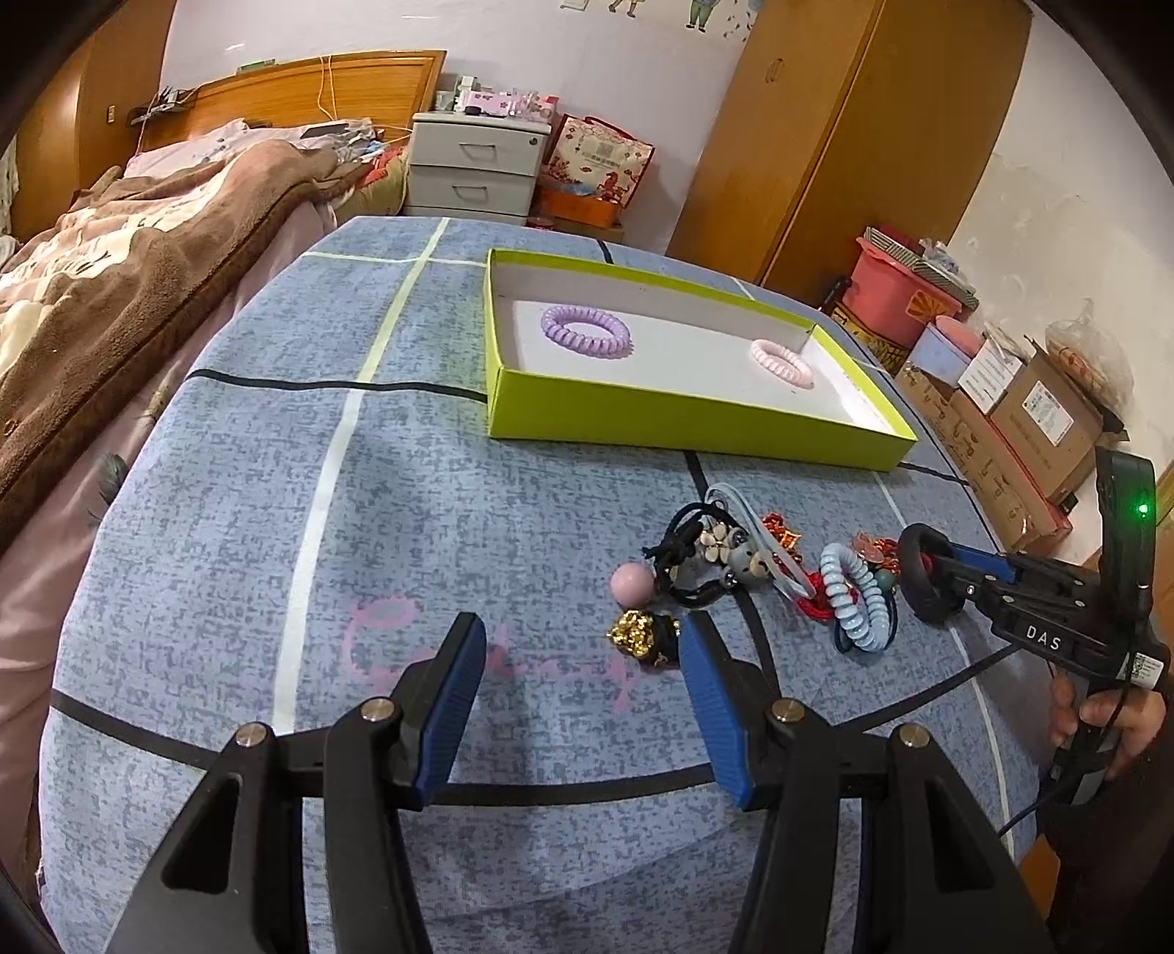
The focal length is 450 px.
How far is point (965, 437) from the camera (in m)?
0.559
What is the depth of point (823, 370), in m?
0.328
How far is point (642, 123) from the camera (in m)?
1.244
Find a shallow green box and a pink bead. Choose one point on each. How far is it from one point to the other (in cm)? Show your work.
Shallow green box: pixel (690, 332), depth: about 30.4 cm
Pink bead: pixel (633, 584), depth: about 14.5 cm
Difference across the image: about 16.4 cm
Depth difference = 30.4 - 14.5 = 15.9 cm
Straight-line distance = sqrt(difference across the image^2 + depth difference^2) = sqrt(16.4^2 + 15.9^2) = 22.8 cm
